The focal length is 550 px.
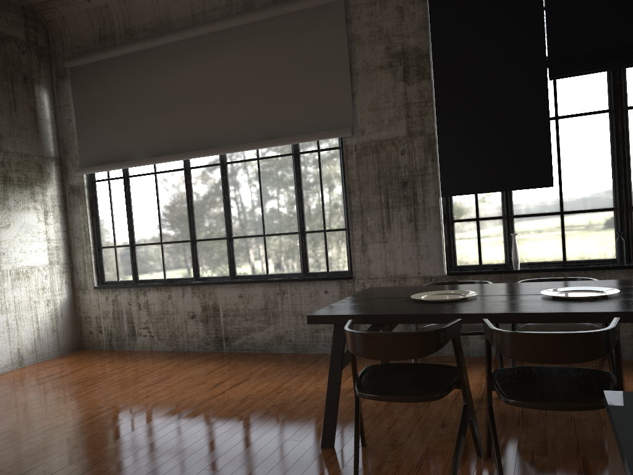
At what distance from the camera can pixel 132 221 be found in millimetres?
8311

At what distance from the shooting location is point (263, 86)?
281 inches

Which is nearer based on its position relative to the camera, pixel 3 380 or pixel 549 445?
pixel 549 445

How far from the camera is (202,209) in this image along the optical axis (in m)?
7.81

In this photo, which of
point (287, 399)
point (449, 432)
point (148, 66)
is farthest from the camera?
point (148, 66)

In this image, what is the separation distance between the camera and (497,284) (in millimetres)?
5020

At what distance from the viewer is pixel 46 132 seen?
836cm

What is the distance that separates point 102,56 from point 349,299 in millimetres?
5713

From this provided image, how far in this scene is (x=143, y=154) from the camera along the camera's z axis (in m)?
7.95

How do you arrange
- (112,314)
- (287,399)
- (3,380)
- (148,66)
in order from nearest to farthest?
(287,399)
(3,380)
(148,66)
(112,314)

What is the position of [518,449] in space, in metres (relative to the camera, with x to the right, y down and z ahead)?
(1.40, 1.35, 3.80)

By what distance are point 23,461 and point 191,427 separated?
1.30 meters

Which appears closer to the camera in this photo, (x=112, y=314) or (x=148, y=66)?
(x=148, y=66)

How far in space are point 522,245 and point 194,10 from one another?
5.32 meters

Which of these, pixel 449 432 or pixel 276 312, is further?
pixel 276 312

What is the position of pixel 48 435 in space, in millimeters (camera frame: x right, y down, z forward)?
(-2363, 1591, 4832)

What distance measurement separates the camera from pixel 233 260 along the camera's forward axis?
25.2ft

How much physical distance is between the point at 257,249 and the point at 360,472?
4305 mm

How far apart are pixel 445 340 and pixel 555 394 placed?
68 centimetres

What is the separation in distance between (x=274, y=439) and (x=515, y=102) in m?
4.38

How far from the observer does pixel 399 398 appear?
11.0 ft

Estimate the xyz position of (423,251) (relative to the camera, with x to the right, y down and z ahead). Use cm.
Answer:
(127, -5, 655)

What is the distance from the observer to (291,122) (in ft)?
23.1
